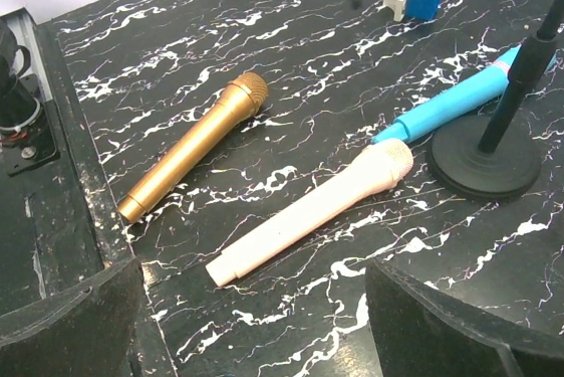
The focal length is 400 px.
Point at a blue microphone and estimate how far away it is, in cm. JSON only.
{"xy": [488, 83], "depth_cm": 43.3}
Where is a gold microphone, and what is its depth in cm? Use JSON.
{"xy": [245, 96], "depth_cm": 46.9}
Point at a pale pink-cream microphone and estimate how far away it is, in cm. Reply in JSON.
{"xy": [382, 164], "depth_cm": 38.4}
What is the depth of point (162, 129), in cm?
51.4
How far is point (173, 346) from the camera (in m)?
0.361
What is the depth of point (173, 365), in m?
0.355
